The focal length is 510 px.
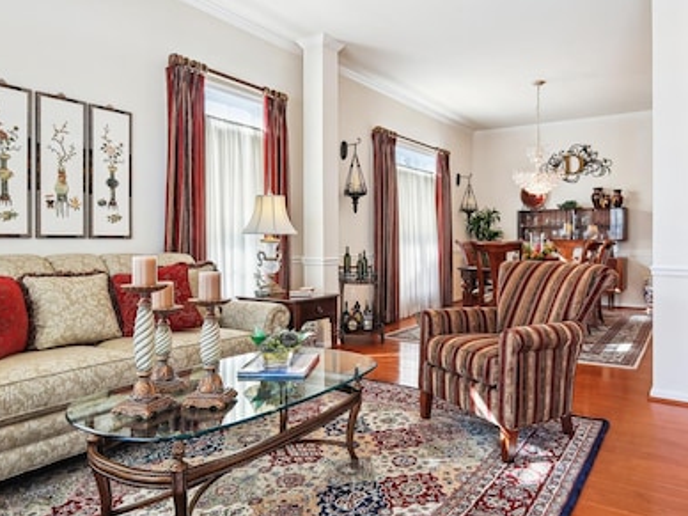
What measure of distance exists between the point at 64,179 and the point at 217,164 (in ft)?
3.99

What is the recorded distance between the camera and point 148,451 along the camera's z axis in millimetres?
2649

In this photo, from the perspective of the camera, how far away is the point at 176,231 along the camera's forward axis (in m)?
3.87

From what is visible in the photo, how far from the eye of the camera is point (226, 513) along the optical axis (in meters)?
2.04

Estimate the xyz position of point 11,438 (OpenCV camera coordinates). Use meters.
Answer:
(-1.37, 0.75, 2.21)

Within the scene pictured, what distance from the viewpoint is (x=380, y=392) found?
3572mm

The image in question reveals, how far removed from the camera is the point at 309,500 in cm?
210

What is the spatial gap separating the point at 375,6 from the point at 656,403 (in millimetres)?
3680

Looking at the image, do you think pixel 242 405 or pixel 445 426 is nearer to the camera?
pixel 242 405

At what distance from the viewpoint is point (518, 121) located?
8075mm

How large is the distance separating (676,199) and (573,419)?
5.11 feet

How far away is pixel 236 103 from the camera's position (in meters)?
4.48

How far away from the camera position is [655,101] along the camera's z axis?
10.8 ft

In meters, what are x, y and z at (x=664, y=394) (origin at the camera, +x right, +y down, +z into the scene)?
(2.11, 0.90, 3.22)

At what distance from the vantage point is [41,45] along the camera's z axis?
3.24 metres

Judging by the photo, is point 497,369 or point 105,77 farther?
point 105,77

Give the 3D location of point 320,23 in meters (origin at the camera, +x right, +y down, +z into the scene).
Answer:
(-0.20, -2.10, 4.65)

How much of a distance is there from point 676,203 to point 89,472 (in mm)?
3657

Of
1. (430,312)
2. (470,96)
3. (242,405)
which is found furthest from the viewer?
(470,96)

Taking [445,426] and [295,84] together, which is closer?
[445,426]

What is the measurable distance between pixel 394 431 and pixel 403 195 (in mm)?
4468

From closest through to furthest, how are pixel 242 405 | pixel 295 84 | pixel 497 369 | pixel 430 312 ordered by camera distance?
pixel 242 405, pixel 497 369, pixel 430 312, pixel 295 84

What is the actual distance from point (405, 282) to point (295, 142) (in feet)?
8.80
